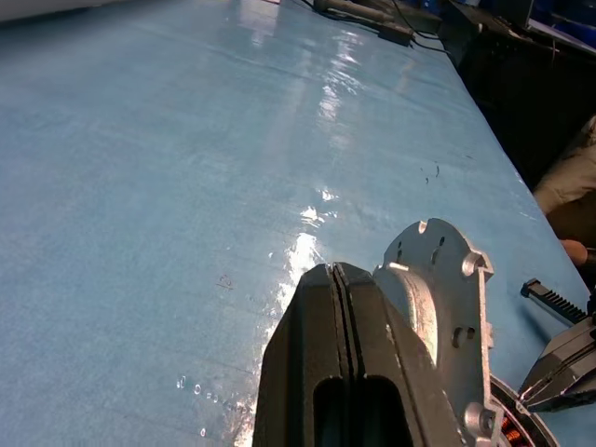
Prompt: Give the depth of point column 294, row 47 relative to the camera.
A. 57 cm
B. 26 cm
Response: A

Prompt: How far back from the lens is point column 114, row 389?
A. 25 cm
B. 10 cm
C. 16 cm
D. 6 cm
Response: C

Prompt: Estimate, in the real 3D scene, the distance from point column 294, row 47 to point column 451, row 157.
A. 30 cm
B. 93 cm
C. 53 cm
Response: A

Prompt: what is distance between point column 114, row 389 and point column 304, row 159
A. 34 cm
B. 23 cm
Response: B

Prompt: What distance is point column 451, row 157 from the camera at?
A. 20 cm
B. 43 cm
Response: B

